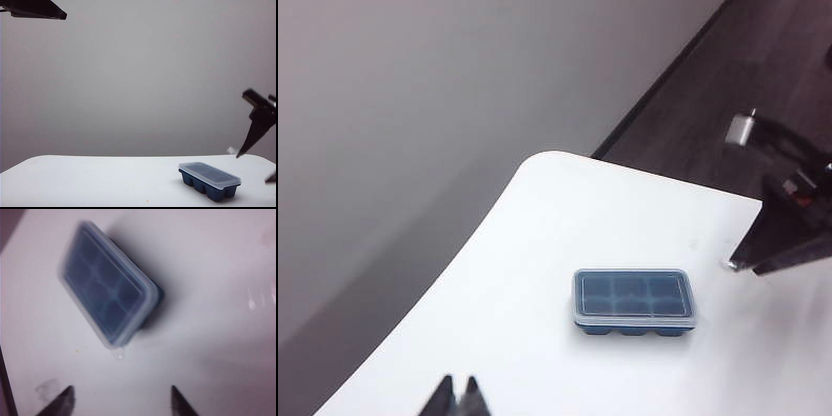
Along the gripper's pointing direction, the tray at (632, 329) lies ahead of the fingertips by 27.5cm.
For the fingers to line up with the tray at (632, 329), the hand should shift 12.8cm to the right.
